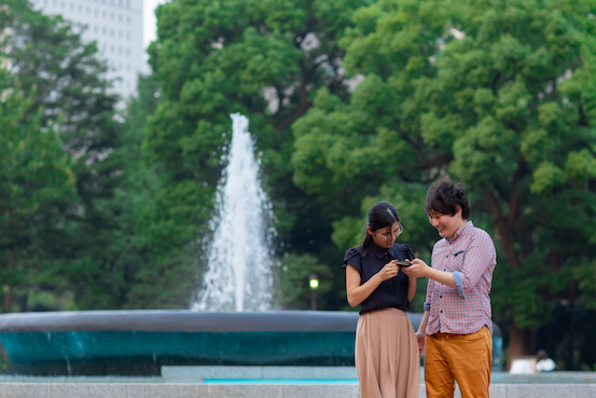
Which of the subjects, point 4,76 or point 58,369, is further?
point 4,76

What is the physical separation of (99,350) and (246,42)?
20.8 m

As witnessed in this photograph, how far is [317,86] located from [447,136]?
8046mm

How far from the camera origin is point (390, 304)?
4864 mm

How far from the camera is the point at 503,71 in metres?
25.1

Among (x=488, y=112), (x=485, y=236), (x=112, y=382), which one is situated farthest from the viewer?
(x=488, y=112)

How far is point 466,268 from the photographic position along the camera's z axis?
4.77m

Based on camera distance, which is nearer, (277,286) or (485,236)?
(485,236)

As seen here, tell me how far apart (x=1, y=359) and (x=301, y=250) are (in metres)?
20.1

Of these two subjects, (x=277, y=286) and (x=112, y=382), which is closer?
(x=112, y=382)

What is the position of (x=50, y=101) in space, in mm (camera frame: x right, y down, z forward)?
(-9517, -3724, 35022)

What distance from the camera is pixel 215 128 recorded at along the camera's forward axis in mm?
29259

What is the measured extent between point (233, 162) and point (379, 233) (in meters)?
18.1

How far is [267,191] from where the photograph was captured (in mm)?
29392

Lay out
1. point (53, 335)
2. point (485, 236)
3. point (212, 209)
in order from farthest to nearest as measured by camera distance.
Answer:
point (212, 209) → point (53, 335) → point (485, 236)

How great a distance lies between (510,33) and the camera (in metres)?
25.3

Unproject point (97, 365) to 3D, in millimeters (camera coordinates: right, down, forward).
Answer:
(-2264, 1875, 10319)

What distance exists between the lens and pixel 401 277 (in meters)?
4.91

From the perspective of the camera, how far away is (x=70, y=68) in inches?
1379

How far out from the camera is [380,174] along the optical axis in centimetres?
2726

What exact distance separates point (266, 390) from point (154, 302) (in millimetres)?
24568

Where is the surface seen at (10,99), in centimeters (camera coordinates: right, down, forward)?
(-895, -308, 2835)

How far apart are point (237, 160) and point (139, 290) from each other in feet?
30.2
